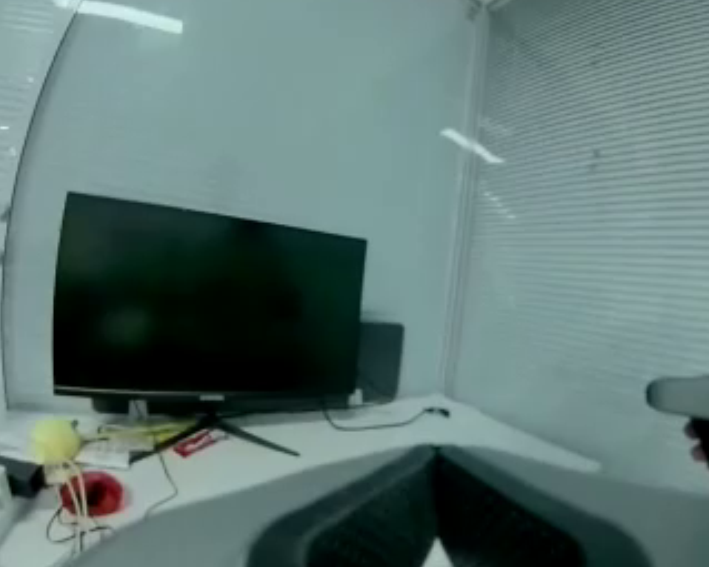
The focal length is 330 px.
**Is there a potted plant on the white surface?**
No, there isn't.

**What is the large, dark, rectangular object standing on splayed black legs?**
A monitor.

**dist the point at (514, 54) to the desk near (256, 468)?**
139.6 cm.

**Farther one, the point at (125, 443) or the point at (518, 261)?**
The point at (518, 261).

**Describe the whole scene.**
A black monitor with a blank screen stands on a white desk in a corner, with glass panels and horizontal blinds behind and beside it. Cables, papers, a round yellow object and a round red object are cluttered on the left side of the desk. Dark gripper parts show at the bottom of the view.

